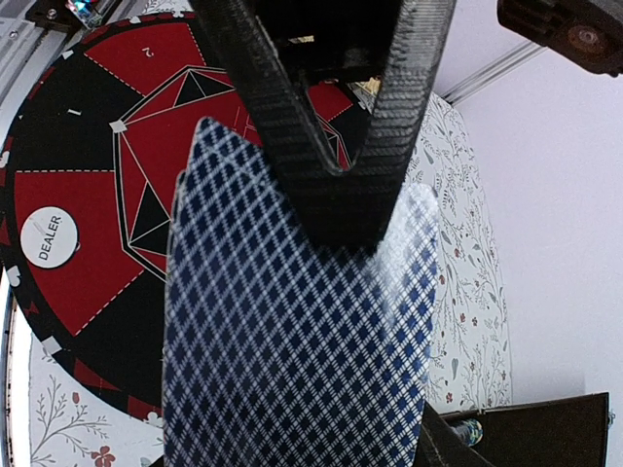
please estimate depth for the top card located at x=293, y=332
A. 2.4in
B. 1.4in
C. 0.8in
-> A
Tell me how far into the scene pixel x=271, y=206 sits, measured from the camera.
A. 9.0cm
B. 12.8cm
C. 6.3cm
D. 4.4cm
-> C
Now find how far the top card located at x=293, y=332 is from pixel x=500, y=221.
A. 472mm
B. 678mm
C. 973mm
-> B
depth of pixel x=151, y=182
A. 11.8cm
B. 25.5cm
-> B
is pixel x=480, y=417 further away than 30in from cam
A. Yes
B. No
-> B
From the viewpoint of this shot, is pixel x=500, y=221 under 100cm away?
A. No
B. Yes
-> B
